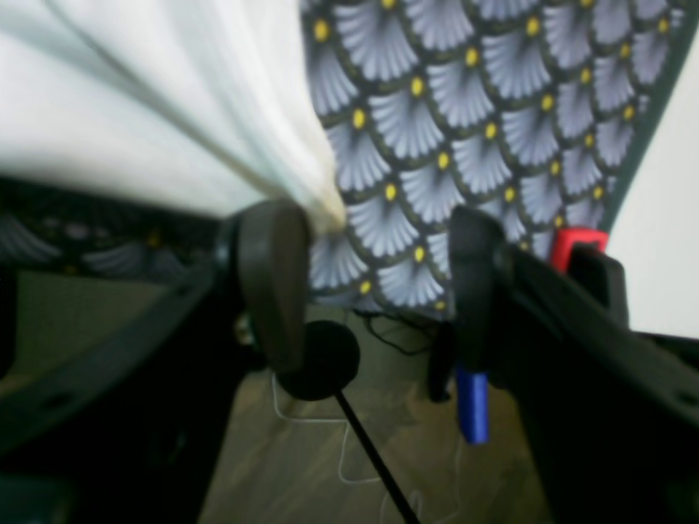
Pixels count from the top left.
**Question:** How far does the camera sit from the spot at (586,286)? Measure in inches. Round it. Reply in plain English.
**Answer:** The distance between the lens and the spot at (586,286) is 7 in.

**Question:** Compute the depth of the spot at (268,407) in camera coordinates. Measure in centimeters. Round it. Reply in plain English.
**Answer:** The spot at (268,407) appears at a camera distance of 105 cm.

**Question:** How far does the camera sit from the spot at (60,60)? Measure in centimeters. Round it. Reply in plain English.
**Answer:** The distance between the lens and the spot at (60,60) is 10 cm.

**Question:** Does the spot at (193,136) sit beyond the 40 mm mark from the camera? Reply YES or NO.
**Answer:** YES

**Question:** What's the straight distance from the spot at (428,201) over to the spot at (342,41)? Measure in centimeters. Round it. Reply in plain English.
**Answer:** The distance from the spot at (428,201) to the spot at (342,41) is 7 cm.

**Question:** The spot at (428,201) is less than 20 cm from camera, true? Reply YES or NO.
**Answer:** YES

